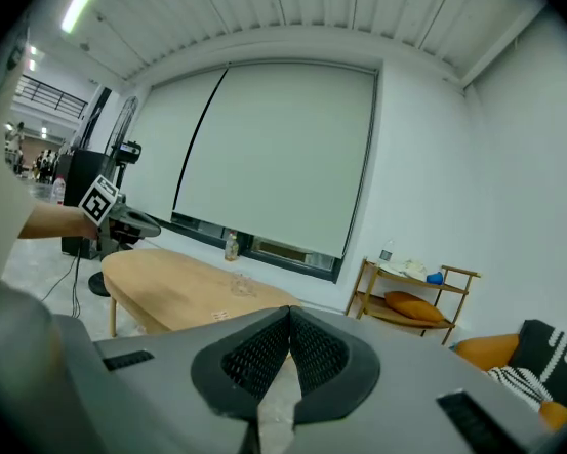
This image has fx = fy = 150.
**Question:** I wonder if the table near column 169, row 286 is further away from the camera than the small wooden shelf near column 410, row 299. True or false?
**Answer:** False

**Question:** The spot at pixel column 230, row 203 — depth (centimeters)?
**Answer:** 135 centimetres

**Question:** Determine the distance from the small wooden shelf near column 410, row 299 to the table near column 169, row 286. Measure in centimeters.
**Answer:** 124 centimetres

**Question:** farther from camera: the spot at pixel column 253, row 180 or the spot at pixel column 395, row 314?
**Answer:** The spot at pixel column 253, row 180

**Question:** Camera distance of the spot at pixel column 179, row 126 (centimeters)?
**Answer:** 151 centimetres

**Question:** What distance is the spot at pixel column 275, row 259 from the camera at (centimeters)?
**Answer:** 139 centimetres

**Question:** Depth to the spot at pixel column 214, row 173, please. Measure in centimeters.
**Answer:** 139 centimetres

